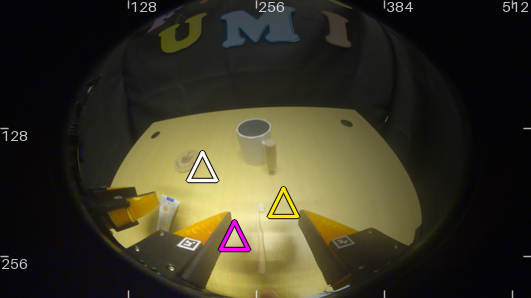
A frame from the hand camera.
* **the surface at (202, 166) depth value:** 35 cm.
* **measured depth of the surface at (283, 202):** 26 cm.
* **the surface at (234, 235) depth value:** 21 cm.
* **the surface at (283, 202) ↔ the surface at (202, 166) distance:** 25 cm.
